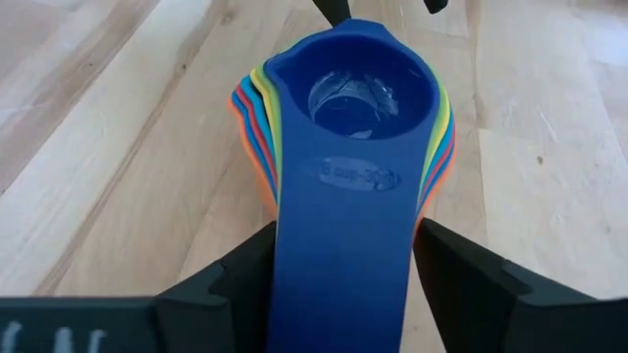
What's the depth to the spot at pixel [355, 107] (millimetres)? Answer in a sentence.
That's 111 millimetres.
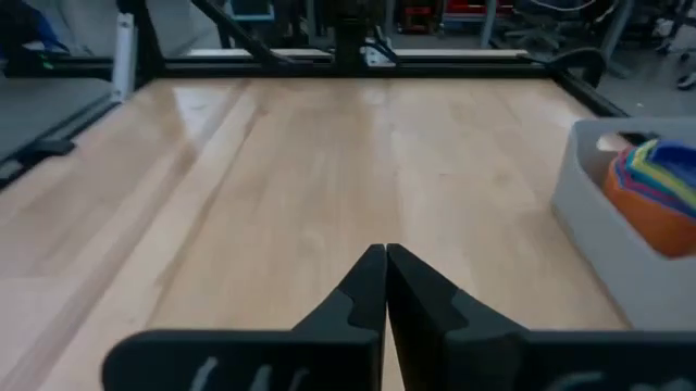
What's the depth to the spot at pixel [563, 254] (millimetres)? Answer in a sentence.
That's 289 millimetres.
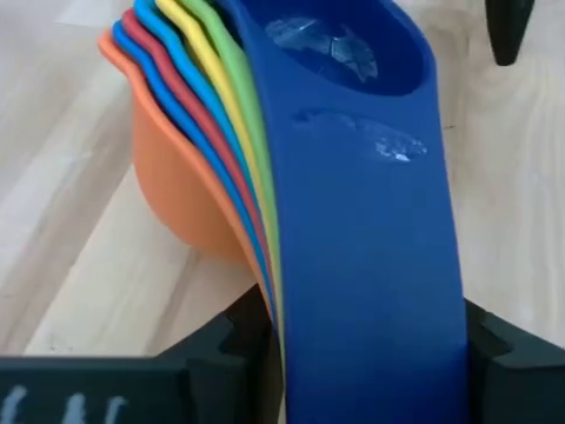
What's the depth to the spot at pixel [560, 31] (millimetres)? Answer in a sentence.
That's 190 millimetres.
